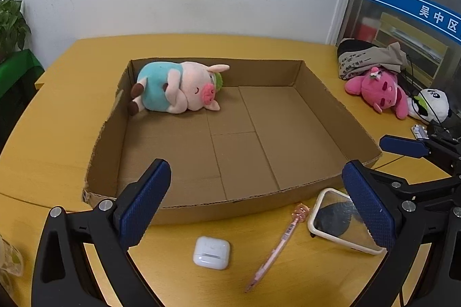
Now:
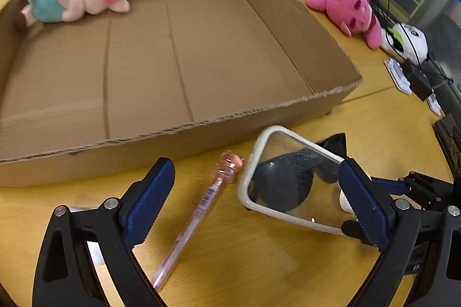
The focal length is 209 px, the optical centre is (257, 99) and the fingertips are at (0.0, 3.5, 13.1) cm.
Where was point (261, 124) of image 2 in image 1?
[320, 187]
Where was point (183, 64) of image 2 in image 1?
[267, 151]
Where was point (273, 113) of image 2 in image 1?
[327, 181]
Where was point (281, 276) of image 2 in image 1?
[334, 277]
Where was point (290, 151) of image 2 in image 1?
[338, 201]
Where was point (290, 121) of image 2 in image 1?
[337, 184]
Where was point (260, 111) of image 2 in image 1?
[320, 181]
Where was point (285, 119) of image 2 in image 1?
[334, 183]
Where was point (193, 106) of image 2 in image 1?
[278, 180]
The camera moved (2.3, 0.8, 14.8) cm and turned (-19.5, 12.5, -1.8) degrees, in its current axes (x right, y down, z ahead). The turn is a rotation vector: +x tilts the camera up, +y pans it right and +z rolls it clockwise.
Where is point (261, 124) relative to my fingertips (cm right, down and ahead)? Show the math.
In image 1: (320, 187)
Lens distortion: too large to triangulate
Depth by eye ~ 17.2 cm
Right of the camera = (x - centre x) * depth / focal length = (261 - 257) * 17.2 / 209 = 0.3 cm
Down from the camera = (y - centre y) * depth / focal length = (124 - 99) * 17.2 / 209 = 2.1 cm
Offset = (right, down, depth) - fingertips = (0.3, 2.1, 17.2) - (0.0, 3.5, 13.1) = (0.3, -1.4, 4.1) cm
If I closed now, would that point be between the fingertips? no
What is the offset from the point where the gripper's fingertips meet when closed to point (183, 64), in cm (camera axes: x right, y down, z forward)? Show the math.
In image 1: (267, 151)
Lens distortion: too large to triangulate
Depth by eye ~ 23.7 cm
Right of the camera ~ -8.8 cm
Down from the camera ~ -4.2 cm
Offset = (right, down, depth) - fingertips = (-8.8, -4.2, 23.7) - (0.0, 3.5, 13.1) = (-8.8, -7.7, 10.6) cm
If I closed now, would that point be between the fingertips? no
